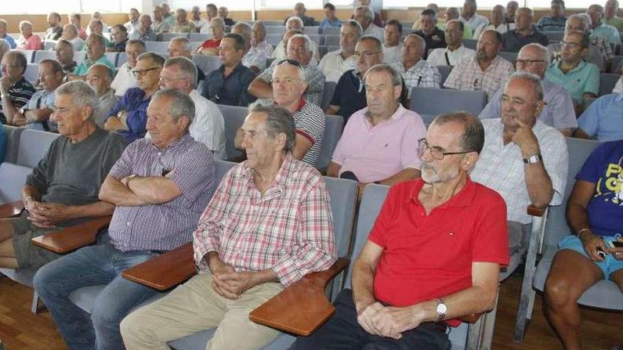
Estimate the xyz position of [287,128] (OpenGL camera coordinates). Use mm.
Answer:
(-91, 178, -2290)

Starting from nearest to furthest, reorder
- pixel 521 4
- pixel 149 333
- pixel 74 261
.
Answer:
pixel 149 333 < pixel 74 261 < pixel 521 4

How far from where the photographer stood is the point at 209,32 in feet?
33.5

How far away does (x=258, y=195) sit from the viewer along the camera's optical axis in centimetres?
226

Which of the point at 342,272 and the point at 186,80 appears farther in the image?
the point at 186,80

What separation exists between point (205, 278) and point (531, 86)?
164cm

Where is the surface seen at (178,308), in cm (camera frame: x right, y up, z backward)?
(-46, -47, -207)

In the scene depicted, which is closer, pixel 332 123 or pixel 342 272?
pixel 342 272

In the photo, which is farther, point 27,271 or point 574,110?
point 574,110

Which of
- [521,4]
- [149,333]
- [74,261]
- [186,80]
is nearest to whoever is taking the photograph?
[149,333]

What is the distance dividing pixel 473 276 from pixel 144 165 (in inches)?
57.7

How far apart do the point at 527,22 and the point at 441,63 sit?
164cm

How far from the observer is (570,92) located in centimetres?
444

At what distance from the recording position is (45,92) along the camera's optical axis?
14.8ft

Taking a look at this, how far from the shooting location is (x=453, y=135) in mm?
1932

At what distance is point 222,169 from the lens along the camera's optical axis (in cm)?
259

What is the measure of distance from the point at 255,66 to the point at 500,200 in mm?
4458

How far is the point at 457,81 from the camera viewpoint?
4.99 meters

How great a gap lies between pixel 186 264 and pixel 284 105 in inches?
51.9

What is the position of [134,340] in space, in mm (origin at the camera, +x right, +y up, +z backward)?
(-606, -568, -2032)

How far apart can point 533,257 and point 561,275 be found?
0.24m

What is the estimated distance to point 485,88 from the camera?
4829 millimetres

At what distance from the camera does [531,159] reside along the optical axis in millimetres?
2514
